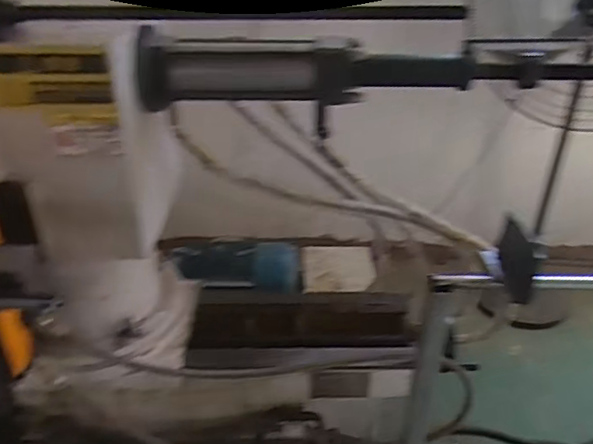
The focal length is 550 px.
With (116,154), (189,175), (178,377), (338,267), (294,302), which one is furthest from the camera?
(189,175)

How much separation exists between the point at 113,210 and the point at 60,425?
0.659 metres

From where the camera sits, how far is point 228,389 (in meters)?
1.291

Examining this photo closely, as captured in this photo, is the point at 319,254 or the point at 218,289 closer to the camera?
the point at 218,289

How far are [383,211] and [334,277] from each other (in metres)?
0.417

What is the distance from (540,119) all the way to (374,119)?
27.29 inches

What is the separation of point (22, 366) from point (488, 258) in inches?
33.61

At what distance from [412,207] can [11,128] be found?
0.907m

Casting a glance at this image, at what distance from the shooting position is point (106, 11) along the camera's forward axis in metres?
0.958

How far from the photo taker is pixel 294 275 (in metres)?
1.787

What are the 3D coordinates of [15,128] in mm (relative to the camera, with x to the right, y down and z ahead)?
(-462, -154, 923)

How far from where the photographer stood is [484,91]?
2.193m

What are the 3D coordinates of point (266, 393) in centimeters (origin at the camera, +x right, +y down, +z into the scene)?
(-6.9, 40.3, 130.4)

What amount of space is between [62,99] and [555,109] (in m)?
1.786

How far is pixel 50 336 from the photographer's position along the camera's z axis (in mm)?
1060

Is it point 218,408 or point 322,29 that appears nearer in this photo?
point 218,408

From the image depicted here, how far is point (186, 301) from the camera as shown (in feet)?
4.480

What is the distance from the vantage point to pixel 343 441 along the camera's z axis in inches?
64.87

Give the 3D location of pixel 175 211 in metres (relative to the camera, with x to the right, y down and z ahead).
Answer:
(-0.548, -0.048, 2.517)

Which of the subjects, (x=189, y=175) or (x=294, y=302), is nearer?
(x=294, y=302)

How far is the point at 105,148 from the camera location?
93.9 centimetres

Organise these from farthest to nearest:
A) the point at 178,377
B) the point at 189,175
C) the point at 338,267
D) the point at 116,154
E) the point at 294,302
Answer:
the point at 189,175
the point at 338,267
the point at 294,302
the point at 178,377
the point at 116,154

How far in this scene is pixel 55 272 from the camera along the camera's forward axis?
1.081 meters
